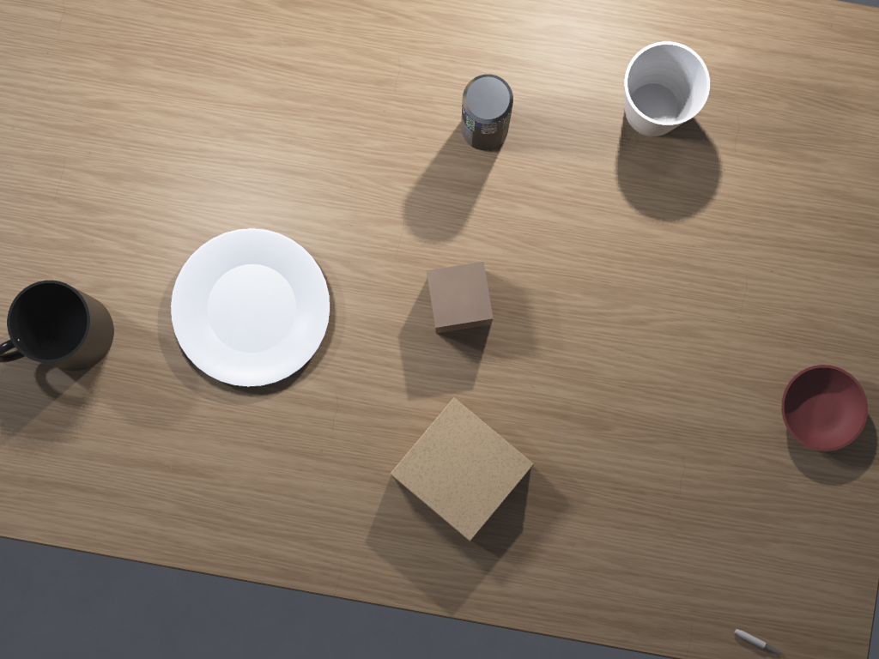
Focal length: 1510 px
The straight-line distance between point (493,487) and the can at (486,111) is 40 cm.
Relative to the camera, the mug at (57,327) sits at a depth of 167 cm.
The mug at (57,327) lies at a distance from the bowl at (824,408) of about 85 cm.
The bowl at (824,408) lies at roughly 166 cm from the camera.
